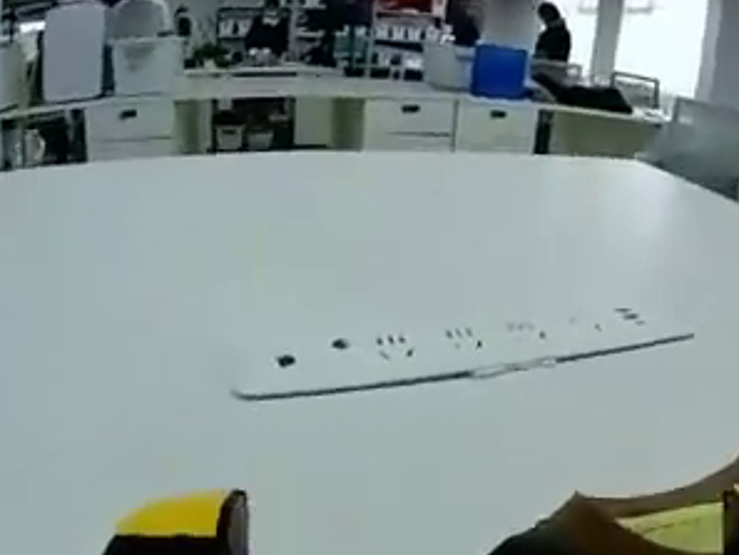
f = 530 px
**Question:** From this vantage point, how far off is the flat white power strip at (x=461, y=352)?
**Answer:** approx. 296 mm

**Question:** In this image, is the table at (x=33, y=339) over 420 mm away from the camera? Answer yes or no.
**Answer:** no

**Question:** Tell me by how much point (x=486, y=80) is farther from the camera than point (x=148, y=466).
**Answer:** approx. 2181 mm

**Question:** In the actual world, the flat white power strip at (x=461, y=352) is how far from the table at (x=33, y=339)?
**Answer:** approx. 275 mm

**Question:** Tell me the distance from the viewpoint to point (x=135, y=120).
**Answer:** approx. 1857 mm

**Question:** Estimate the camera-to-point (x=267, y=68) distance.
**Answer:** approx. 4710 mm

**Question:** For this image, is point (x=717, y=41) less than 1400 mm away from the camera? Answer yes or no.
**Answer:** no

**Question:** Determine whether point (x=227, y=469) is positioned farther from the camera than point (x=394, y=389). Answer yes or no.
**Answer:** no

